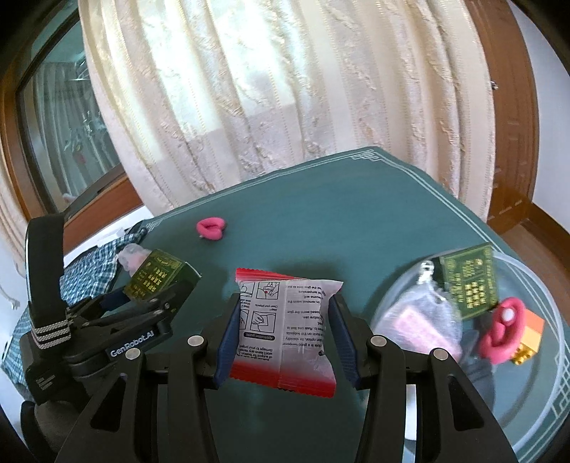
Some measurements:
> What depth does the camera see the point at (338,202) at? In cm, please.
39.9 cm
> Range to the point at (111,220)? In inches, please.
24.8 in
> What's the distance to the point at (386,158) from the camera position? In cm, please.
50.3 cm
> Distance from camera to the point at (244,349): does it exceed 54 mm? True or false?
true
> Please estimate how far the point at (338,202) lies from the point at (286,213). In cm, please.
10.0 cm
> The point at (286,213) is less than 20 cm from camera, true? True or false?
false
